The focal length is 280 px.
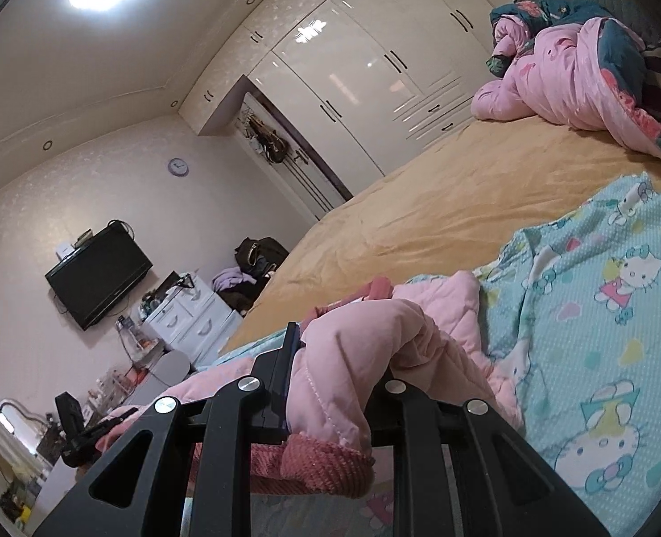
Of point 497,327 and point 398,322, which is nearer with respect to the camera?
point 398,322

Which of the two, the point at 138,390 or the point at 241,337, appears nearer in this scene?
the point at 241,337

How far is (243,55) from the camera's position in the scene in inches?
81.81

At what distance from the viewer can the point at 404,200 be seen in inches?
40.36

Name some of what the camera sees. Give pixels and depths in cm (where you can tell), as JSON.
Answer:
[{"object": "wall TV", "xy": [97, 275], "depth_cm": 138.4}, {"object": "blanket", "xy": [592, 336]}]

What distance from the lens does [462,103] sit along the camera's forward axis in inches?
74.51

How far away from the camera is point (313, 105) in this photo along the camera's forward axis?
229.1 centimetres

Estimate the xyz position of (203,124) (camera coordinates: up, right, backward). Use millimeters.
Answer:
(1710, -1505, -2666)

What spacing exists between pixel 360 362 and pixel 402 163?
2.624 metres

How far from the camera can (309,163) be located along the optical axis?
288.0cm

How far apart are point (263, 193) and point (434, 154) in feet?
8.028

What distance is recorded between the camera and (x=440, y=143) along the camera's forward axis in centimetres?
136.7

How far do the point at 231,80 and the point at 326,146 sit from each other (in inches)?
51.92

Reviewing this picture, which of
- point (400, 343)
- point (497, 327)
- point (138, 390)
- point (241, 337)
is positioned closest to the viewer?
point (400, 343)

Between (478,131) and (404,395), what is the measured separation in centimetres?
142.6

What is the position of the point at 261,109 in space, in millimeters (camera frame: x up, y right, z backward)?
(1787, -768, -2619)

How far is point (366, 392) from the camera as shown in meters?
0.077

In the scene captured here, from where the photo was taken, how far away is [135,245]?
1.705m
